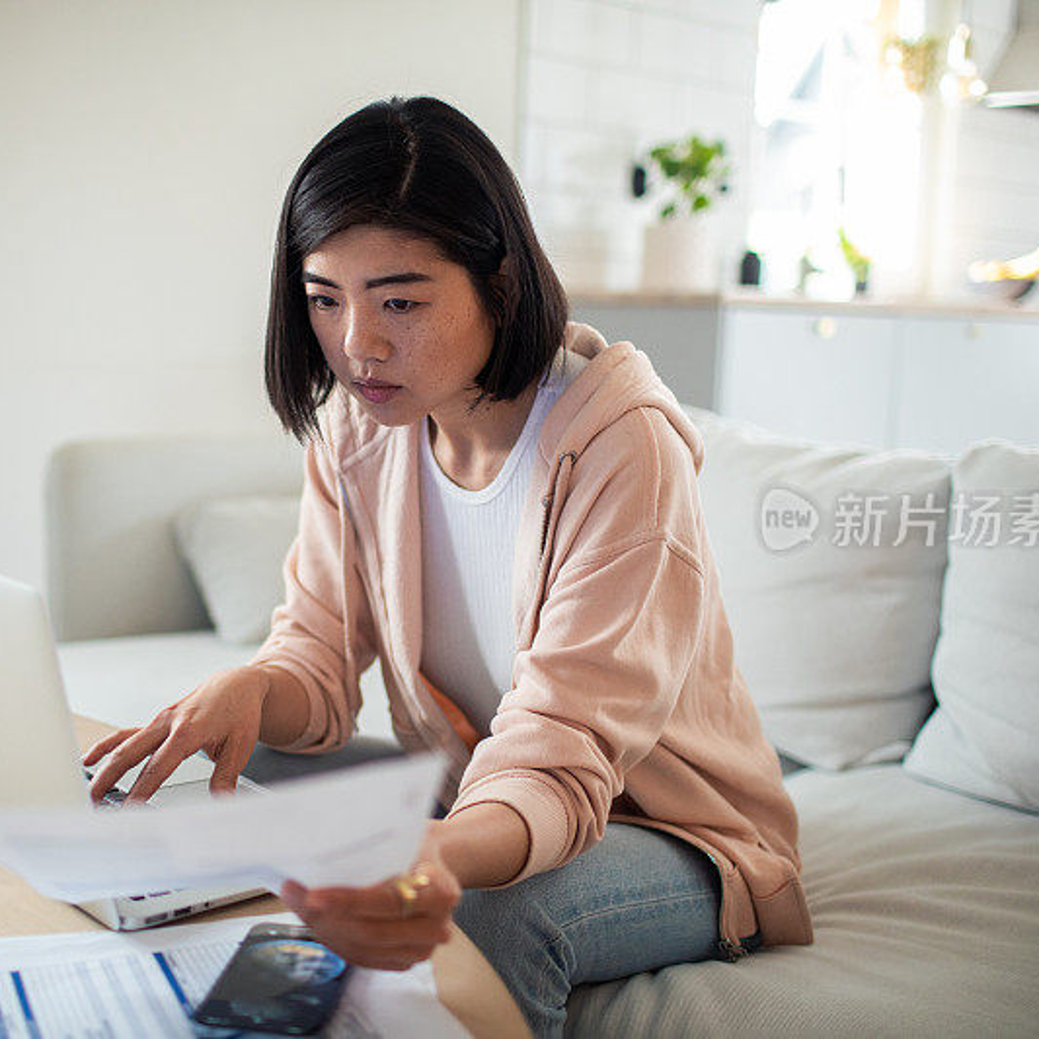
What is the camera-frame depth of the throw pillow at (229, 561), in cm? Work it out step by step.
Edge pixels: (239, 496), (239, 646)
Physical size across the view ~ 26.2 cm
Size in the image = 646 - 496 = 150 px
Focal length ~ 1300 px
Distance from the camera = focal length * physical size / size in the image = 1300 * 26.2 / 150 = 227.1 cm
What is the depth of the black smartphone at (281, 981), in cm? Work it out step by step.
Edge pixels: (192, 1011), (337, 1011)
Physical size across the view ~ 7.7 cm
Size in the image = 337 - 192 = 145 px
Distance from the camera = focal length * physical size / size in the image = 1300 * 7.7 / 145 = 69.0 cm
